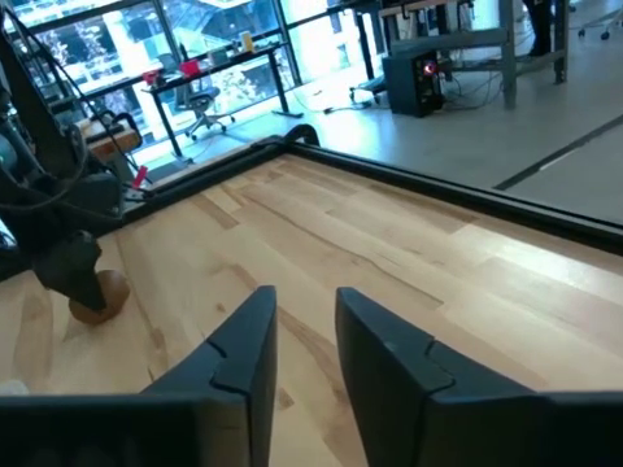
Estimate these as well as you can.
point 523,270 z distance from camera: 0.4 meters.
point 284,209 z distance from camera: 0.6 meters.
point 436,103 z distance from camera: 3.7 meters.
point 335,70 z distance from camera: 4.6 meters.
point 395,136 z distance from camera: 3.4 meters.
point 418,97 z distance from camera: 3.6 meters.
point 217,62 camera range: 4.0 meters.
